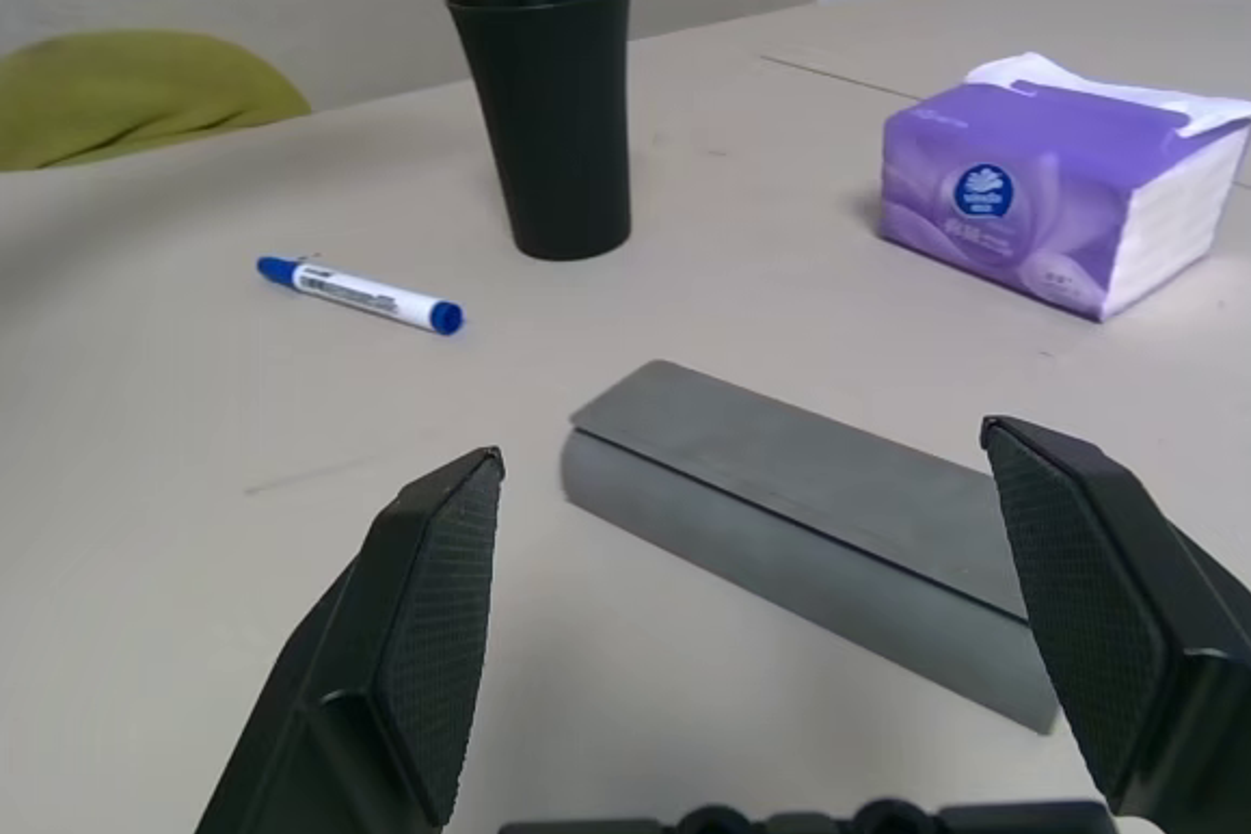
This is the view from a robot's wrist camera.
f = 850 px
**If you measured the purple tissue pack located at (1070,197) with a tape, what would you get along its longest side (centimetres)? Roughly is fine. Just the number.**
15

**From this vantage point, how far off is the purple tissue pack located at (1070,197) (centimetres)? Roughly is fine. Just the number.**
33

